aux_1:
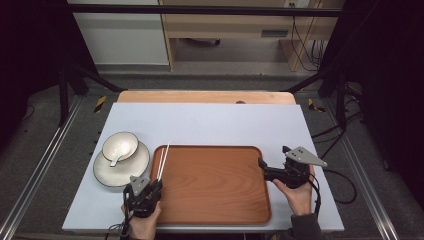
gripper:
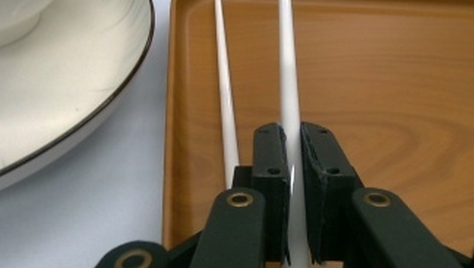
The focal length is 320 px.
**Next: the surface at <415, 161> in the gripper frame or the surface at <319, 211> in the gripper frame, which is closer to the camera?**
the surface at <319, 211> in the gripper frame

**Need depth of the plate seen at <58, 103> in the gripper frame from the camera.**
14.2 centimetres

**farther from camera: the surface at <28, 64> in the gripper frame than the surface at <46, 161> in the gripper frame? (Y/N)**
Y

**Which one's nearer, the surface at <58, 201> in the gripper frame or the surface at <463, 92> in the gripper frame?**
the surface at <58, 201> in the gripper frame

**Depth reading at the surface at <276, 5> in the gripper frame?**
20.9 centimetres

